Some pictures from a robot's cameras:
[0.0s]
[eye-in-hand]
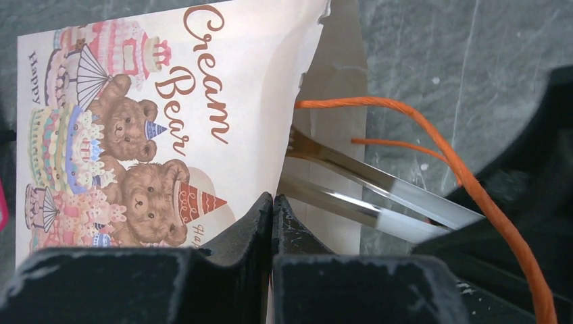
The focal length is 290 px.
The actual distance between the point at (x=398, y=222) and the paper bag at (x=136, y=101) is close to 8 inches.
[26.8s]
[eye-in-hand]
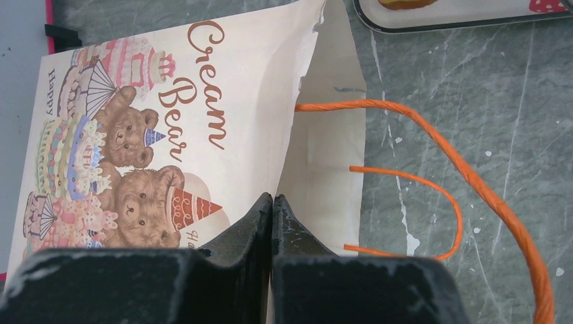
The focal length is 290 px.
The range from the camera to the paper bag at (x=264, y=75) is 7 inches.
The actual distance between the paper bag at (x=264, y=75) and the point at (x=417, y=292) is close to 6 inches.
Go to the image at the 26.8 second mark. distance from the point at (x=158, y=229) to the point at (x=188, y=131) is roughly 3 inches
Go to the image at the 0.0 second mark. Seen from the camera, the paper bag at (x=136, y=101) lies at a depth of 8 inches.
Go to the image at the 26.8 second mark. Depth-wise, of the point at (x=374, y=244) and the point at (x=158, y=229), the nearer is the point at (x=158, y=229).
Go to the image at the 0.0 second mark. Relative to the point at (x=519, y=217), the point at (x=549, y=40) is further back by 7 inches.
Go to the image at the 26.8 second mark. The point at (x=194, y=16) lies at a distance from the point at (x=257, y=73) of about 10 inches.
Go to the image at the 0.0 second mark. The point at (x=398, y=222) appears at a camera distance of 7 inches.
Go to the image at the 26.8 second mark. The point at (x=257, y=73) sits 7 inches from the camera.
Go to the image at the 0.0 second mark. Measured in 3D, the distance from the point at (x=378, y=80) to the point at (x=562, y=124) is 8 inches.
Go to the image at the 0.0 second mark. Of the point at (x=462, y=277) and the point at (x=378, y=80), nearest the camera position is the point at (x=462, y=277).
